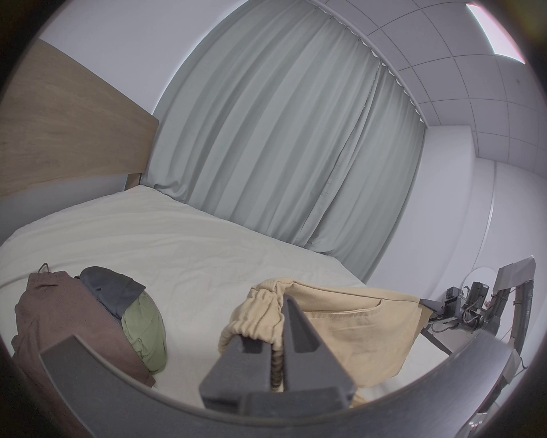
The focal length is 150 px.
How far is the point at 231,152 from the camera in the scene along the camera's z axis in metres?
1.01

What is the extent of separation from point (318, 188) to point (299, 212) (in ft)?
0.92

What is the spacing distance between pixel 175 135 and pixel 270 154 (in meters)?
0.70

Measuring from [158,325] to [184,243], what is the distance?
1.261 ft

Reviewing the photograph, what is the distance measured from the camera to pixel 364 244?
5.244 feet

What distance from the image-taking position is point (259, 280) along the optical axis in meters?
0.57

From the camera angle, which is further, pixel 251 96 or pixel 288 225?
pixel 288 225

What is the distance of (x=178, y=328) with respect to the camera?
240mm

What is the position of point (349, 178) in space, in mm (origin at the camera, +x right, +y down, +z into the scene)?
(739, -403, 1310)

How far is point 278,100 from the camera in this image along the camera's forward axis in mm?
936

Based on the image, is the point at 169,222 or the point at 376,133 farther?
the point at 376,133

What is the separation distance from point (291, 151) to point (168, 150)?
908 mm

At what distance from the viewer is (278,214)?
1.25 m

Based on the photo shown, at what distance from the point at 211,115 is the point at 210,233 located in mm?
815

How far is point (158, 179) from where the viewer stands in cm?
84.4

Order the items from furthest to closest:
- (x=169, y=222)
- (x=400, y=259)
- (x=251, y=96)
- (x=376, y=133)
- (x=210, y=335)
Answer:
(x=400, y=259) → (x=376, y=133) → (x=251, y=96) → (x=169, y=222) → (x=210, y=335)

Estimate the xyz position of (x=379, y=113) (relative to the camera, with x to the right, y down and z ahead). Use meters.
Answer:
(1.159, -1.157, 1.168)

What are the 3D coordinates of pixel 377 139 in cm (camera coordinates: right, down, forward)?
(110.6, -84.5, 124.4)

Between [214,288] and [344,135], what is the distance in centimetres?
151.7

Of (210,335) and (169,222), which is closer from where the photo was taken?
(210,335)

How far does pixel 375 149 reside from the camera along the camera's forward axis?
1273 mm

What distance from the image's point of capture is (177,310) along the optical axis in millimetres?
278

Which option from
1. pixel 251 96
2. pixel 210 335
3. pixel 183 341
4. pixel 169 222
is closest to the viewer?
pixel 183 341
